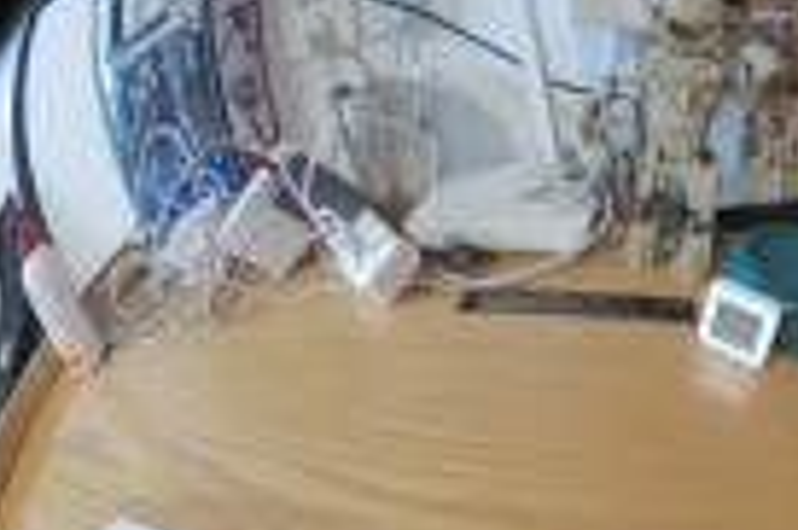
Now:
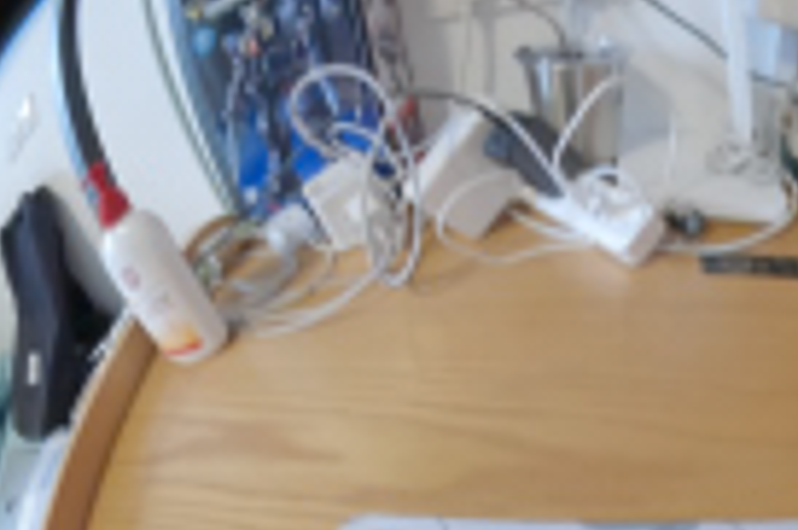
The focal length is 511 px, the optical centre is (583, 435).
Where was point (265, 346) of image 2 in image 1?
[123, 365]
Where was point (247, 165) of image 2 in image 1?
[145, 201]
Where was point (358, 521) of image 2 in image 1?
[117, 523]
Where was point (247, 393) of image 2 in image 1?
[98, 406]
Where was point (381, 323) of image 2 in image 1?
[186, 354]
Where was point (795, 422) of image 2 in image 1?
[472, 483]
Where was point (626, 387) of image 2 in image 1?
[320, 430]
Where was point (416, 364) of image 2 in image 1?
[190, 394]
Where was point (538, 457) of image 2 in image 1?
[229, 490]
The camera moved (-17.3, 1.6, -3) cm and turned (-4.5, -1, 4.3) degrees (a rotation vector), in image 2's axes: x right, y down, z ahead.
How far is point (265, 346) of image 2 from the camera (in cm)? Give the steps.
In image 1: (123, 365)
Lens distortion: too large to triangulate
Depth by eye ≈ 34.3 cm
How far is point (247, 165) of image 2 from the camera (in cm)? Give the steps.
In image 1: (145, 201)
Lens distortion: too large to triangulate
Depth by eye ≈ 37.7 cm
